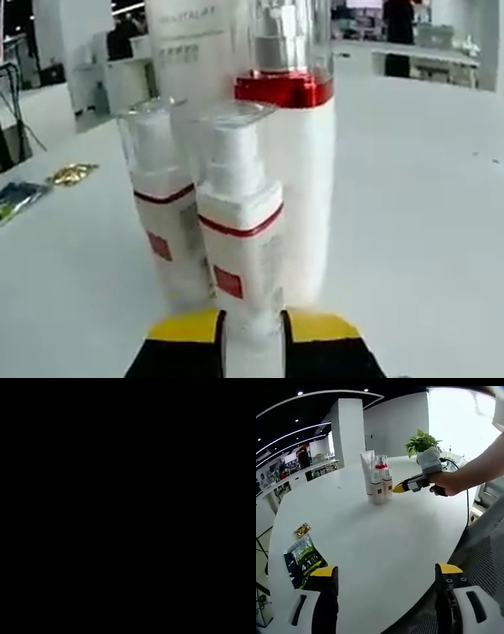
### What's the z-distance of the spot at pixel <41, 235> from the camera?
25.3 cm

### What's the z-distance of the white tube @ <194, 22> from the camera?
12.5 cm

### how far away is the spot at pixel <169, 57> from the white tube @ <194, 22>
2.1 cm

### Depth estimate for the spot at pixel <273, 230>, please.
12.0 cm

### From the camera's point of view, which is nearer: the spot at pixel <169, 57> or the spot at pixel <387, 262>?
The spot at pixel <169, 57>

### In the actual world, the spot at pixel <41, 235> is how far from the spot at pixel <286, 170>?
26.9 cm

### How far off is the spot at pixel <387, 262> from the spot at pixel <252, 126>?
15.3 cm

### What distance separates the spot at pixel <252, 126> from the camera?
10.2 cm

